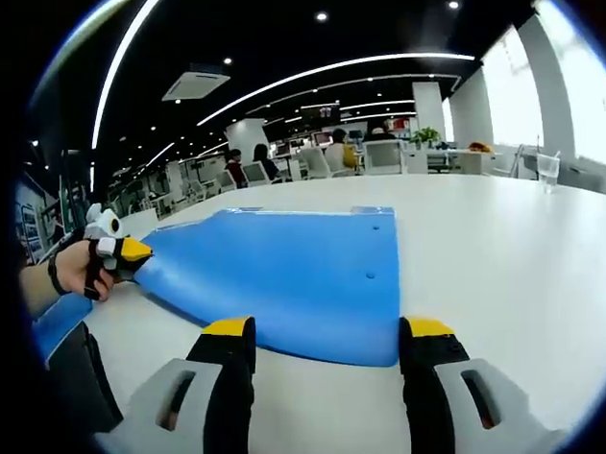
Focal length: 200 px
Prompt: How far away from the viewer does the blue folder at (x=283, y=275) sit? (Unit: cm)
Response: 17.8 cm.

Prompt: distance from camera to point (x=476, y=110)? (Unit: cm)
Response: 284.1 cm.

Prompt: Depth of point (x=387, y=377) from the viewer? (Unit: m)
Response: 0.081 m.

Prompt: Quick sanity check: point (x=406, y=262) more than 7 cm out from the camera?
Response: Yes.

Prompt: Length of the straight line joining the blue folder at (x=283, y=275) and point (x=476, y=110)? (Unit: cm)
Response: 560.6 cm.

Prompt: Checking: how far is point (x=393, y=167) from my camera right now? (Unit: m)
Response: 2.108 m.

